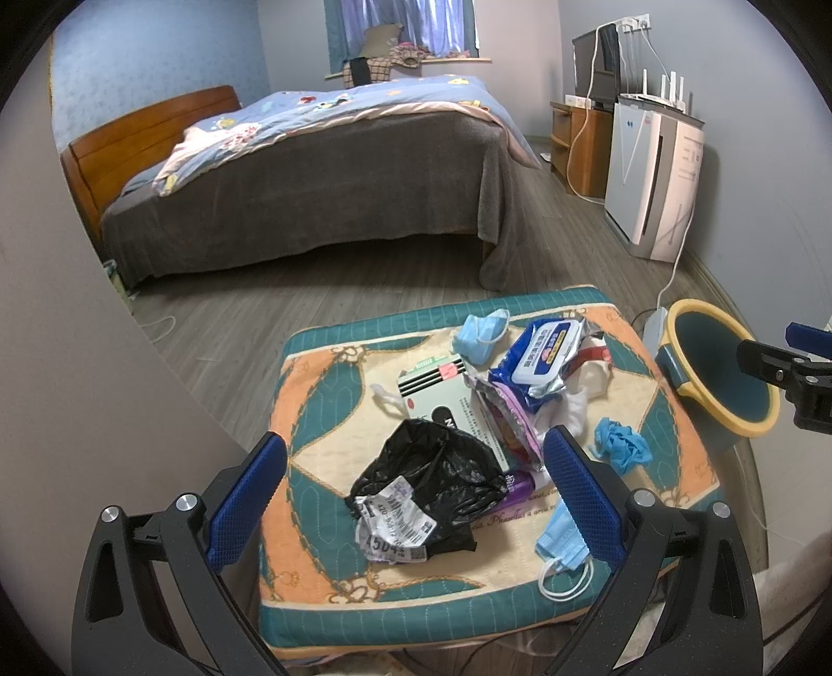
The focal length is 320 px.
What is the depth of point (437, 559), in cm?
24.4
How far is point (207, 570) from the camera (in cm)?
4.3
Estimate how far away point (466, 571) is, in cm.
23.1
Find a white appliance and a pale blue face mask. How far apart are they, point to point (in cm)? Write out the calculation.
White appliance: at (657, 142), depth ≈ 66.6 cm
Pale blue face mask: at (478, 336), depth ≈ 39.5 cm
Offset in the image plane ≈ 96.6 cm
Depth offset = 66.6 − 39.5 = 27.1 cm
Distance = √(offset in the image plane² + depth offset²) = √(96.6² + 27.1²) = 100.3 cm
